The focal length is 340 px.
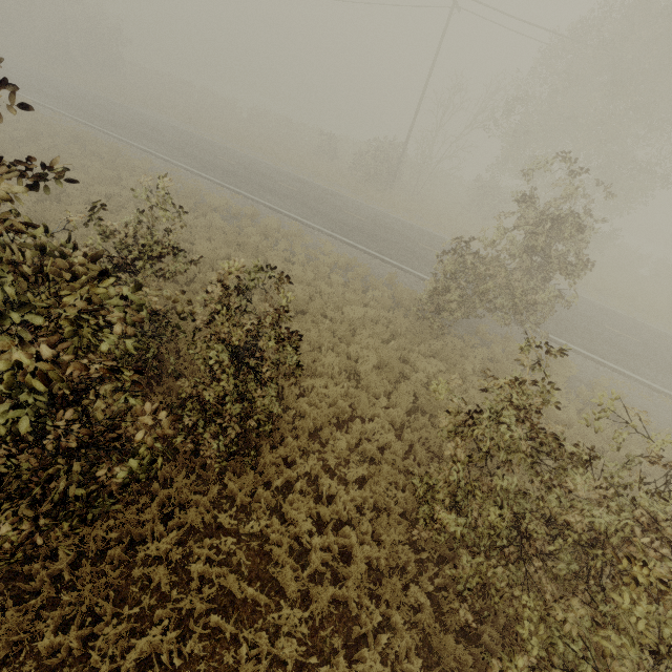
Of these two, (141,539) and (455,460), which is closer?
(455,460)

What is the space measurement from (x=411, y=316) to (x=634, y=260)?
25.4 metres

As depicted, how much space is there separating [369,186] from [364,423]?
23.8 metres

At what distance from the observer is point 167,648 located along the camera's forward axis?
4.45 m

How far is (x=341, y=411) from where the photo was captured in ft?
28.1

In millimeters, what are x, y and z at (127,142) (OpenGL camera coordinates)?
(-13036, 12117, -21016)

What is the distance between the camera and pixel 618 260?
27188 mm

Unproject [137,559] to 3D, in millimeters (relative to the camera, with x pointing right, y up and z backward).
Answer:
(-3148, -3530, -5316)

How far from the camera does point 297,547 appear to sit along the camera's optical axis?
5.79 meters

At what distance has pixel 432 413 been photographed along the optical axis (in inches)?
367

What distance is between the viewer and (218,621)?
4.87 m

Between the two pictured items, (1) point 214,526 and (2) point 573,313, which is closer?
(1) point 214,526

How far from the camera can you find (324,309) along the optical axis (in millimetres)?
11961

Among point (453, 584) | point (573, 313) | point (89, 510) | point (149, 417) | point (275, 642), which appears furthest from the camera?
point (573, 313)

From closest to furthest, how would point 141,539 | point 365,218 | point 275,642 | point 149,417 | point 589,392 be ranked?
point 149,417 < point 275,642 < point 141,539 < point 589,392 < point 365,218

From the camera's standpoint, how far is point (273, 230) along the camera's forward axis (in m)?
15.3

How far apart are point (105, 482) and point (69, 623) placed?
2531mm

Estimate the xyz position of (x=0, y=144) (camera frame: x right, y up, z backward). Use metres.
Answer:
(-15.14, 8.65, -15.16)

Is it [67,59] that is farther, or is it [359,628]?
[67,59]

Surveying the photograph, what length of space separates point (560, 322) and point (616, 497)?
13.1 metres
